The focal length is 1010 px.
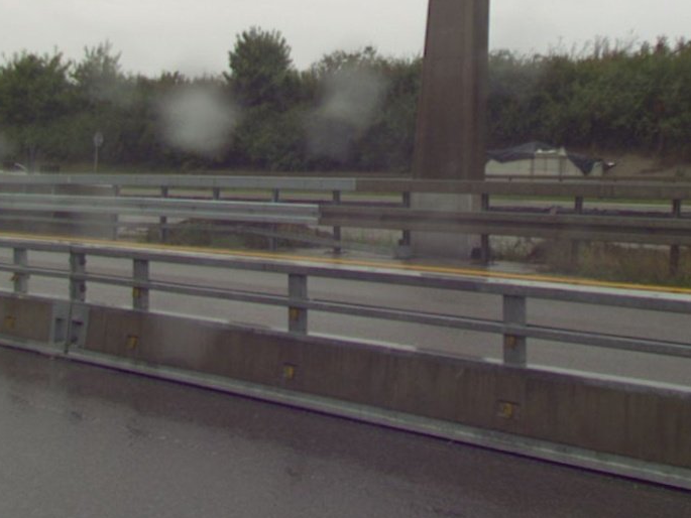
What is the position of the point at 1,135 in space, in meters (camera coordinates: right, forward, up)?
(-22.23, 63.49, 7.70)

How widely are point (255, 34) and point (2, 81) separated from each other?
19.2m

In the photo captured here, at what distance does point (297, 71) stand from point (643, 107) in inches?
712

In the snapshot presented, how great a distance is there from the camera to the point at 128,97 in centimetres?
5819

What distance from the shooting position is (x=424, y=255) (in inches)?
615

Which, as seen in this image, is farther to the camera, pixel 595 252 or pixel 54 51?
pixel 54 51

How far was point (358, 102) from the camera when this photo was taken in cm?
4827

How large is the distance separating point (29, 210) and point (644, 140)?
1091 inches

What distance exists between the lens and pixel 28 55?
63776 millimetres

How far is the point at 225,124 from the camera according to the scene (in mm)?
52284

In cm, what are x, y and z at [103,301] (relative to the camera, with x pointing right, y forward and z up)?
(-250, 1034, -42)

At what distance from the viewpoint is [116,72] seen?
61.0 meters

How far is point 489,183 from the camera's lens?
1390 cm

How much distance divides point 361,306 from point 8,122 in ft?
195

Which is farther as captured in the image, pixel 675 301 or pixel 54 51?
pixel 54 51

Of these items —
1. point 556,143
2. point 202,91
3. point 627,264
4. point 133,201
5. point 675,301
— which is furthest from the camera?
point 202,91

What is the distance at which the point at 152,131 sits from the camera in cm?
5377

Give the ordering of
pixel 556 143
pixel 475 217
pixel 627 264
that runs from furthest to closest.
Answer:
1. pixel 556 143
2. pixel 475 217
3. pixel 627 264

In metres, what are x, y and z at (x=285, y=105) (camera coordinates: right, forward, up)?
(-3.03, 50.33, 7.54)

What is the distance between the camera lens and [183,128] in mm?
53602

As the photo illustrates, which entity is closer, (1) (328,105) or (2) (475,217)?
(2) (475,217)

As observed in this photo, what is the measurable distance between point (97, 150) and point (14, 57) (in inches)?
398

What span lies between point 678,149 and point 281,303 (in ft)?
105
